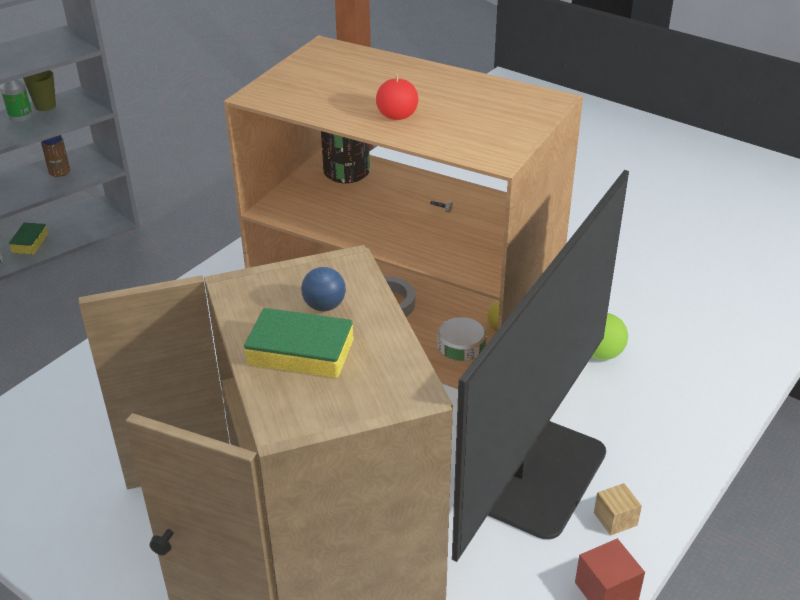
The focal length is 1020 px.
Operator: If I'm looking through this camera, how far away is the block @ <617, 509>?
Robot: 146 centimeters.
Operator: Tell me the distance from the camera to point <441, 312>.
Robot: 187 centimeters.
Operator: Distance from camera to point <436, 206>: does it exceed 300 centimeters? (yes/no)
Robot: No.
Operator: Who's closer to the camera, point <221, 172> or the sponge @ <299, 342>?
Robot: The sponge @ <299, 342>.
Operator: The monitor @ <533, 391> to the block @ <617, 509>, how far?
Robot: 22 centimeters.
